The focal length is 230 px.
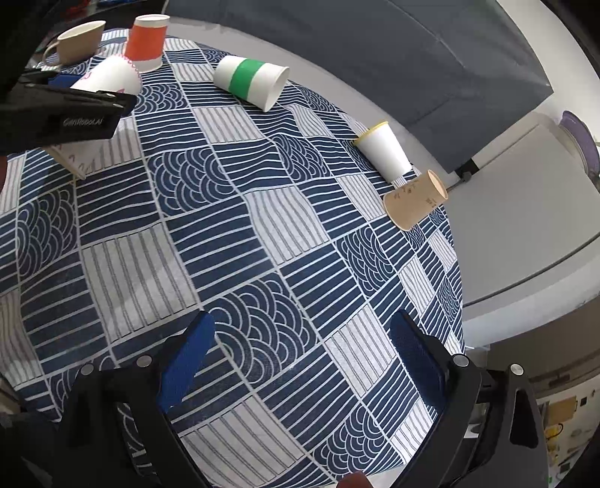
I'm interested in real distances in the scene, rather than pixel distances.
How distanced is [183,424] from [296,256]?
0.554 ft

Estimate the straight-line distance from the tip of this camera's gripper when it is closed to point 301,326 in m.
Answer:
0.060

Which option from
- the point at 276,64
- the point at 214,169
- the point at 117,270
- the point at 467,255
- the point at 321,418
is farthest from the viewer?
the point at 467,255

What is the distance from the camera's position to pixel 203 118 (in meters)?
0.222

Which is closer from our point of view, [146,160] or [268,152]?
[146,160]

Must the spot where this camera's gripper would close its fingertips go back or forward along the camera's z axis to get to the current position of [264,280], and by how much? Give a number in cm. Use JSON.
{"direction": "forward", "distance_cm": 5.6}

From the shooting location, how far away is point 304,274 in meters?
0.206

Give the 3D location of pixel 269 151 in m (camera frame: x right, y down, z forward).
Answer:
(-0.035, -0.113, 0.248)

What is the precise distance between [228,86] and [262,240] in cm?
22.5

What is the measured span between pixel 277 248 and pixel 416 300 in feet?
0.675

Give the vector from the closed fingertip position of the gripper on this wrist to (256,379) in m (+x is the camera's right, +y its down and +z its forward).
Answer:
(-0.032, 0.058, 0.017)

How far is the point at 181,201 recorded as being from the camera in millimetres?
173

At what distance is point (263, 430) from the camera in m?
0.130

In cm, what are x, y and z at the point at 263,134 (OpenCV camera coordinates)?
(-4.4, -14.3, 26.0)

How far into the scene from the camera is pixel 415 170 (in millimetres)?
475

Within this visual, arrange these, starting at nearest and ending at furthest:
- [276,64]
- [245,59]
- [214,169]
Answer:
[214,169], [245,59], [276,64]

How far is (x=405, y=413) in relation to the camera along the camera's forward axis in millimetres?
195

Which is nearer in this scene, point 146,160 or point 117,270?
point 117,270

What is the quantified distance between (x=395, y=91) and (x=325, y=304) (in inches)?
25.48

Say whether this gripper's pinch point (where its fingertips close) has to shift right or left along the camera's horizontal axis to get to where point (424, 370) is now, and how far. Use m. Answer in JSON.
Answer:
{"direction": "right", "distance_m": 0.048}

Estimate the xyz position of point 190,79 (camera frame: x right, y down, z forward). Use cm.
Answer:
(-15.9, -24.8, 24.1)

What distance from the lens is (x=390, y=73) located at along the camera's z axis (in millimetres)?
467

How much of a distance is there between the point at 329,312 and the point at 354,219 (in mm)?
124

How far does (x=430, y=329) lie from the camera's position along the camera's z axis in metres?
0.274

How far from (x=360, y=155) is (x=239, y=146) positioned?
221 millimetres

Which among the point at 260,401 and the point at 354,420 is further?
the point at 354,420

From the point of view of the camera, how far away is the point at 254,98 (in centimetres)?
25.2
